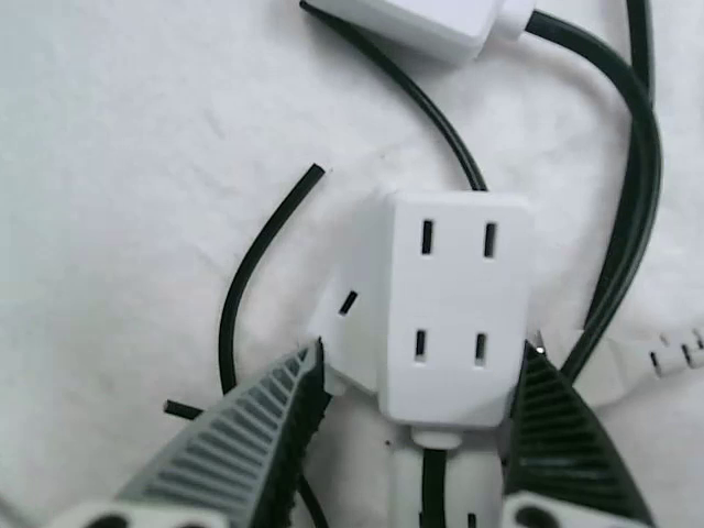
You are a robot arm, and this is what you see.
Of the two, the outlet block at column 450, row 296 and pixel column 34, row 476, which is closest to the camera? outlet block at column 450, row 296
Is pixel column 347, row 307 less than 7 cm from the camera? no
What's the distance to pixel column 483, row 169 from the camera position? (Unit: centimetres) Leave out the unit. 11.1
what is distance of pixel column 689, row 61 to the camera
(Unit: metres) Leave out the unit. 0.103
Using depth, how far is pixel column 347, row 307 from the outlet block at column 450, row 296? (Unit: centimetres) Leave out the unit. 2.7
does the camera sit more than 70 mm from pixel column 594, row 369 yes
